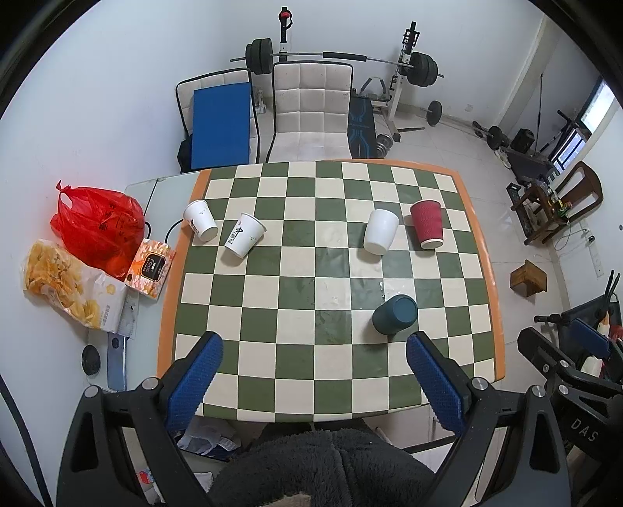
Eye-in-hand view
Which is the closer of the two, the orange box or the green-and-cream checkered table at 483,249? Answer in a sentence.
Of the green-and-cream checkered table and the orange box, the one nearer the lens is the orange box.
For my depth test, please say which of the plain white cup at 381,231 and the dark teal cup at 395,314 is the farther object. Answer in a sentence.
In this photo, of the plain white cup at 381,231 and the dark teal cup at 395,314, the more distant one is the plain white cup.
The plain white cup at 381,231 length? Answer in a sentence.
The longest side of the plain white cup at 381,231 is approximately 4.3 inches.
Which of these is closer to the viewer: the red ribbed cup at 426,225 or the barbell rack? Answer in a sentence.
From the camera's viewpoint, the closer of the red ribbed cup at 426,225 and the barbell rack is the red ribbed cup.
